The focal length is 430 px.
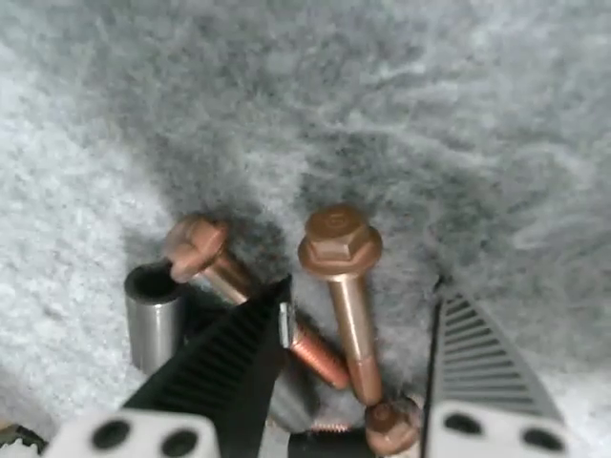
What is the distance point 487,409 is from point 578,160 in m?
0.06

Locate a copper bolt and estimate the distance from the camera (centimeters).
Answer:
(347, 305), 11.8 centimeters

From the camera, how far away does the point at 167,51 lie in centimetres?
9.6

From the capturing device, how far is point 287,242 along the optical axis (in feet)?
0.40

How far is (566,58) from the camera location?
0.08 meters

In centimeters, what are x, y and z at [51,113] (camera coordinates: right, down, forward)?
(-6.6, -3.0, 11.2)

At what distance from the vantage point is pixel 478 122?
91mm

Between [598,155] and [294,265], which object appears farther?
[294,265]

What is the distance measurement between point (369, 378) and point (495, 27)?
0.10 metres

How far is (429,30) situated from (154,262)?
101 mm

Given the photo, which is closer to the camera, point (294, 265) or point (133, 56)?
point (133, 56)

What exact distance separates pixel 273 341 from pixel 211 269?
0.088 ft

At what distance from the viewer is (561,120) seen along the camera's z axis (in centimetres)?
8.7

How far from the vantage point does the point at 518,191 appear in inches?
3.85

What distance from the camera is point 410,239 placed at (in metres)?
0.11

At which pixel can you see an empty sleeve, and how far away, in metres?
[153,315], 0.130 metres

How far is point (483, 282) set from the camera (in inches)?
4.51

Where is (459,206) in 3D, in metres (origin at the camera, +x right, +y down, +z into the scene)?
(0.037, -0.005, 0.103)

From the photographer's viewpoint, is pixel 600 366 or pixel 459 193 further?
pixel 600 366
